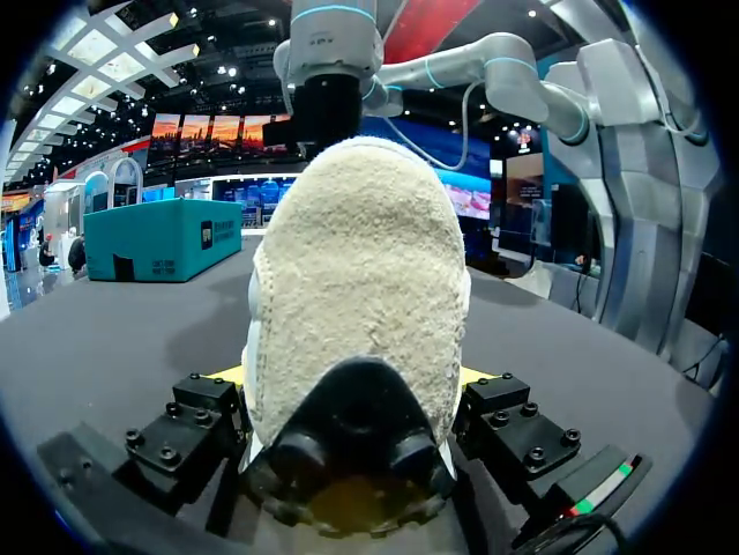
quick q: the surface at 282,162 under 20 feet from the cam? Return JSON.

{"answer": true}

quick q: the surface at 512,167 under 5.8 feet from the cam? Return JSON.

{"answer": false}

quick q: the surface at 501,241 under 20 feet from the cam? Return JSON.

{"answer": true}

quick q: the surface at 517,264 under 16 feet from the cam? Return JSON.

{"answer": true}

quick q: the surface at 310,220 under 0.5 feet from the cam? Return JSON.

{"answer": true}

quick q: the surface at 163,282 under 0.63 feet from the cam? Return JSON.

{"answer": false}

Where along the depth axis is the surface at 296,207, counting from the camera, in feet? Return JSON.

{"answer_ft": 0.2}

